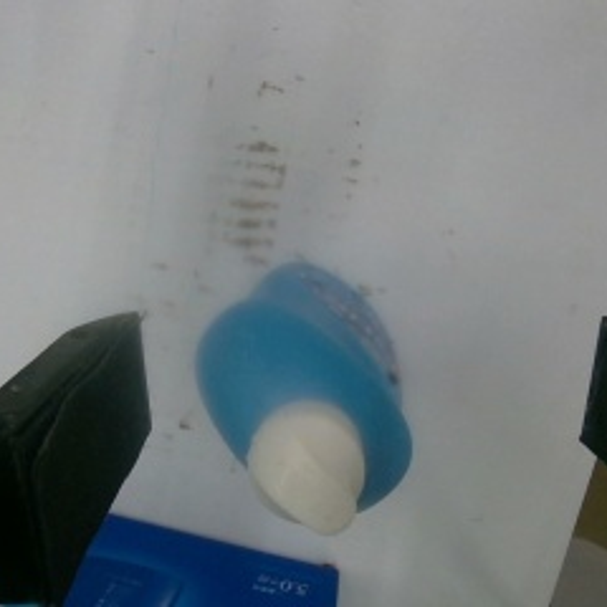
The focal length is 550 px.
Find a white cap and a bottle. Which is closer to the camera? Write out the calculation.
White cap: pixel (304, 456), depth ~ 14.6 cm
Bottle: pixel (294, 360), depth ~ 17.6 cm
Depths: 14.6 < 17.6
Closer: white cap
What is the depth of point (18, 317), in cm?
35.1
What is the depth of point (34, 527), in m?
0.065
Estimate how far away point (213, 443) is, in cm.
35.6
